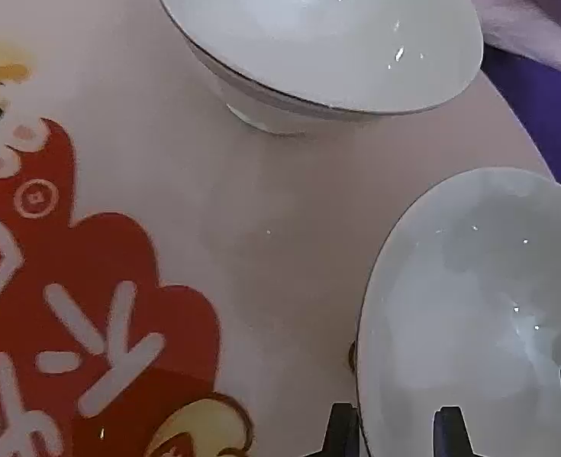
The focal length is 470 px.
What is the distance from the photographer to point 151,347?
18.0 cm

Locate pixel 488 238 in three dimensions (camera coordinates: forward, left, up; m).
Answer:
(0.151, -0.068, -0.002)

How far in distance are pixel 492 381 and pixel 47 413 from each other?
0.167 m

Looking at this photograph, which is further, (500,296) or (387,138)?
(387,138)

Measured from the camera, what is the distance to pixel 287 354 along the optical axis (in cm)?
19.2

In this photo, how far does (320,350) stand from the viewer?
19.5 cm

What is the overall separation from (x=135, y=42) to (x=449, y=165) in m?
0.176

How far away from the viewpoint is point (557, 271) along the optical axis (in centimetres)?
15.2

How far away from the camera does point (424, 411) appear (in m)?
0.141

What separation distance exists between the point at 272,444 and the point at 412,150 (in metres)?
0.159

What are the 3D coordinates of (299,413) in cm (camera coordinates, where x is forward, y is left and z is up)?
(18.4, -0.6, -7.3)

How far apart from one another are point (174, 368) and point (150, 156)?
3.56 inches

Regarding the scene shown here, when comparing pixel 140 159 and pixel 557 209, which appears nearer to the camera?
pixel 557 209

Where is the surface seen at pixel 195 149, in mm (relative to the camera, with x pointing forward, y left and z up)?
(215, 39, 36)

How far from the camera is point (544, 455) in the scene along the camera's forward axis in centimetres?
14.0

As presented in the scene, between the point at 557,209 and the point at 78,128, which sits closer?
the point at 557,209

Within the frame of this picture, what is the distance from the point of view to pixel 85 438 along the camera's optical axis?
0.161m

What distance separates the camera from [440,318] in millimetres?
153

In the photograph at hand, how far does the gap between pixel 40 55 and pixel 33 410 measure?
160 millimetres

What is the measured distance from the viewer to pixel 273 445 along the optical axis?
17.6cm

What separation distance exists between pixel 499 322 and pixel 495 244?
3.0 centimetres
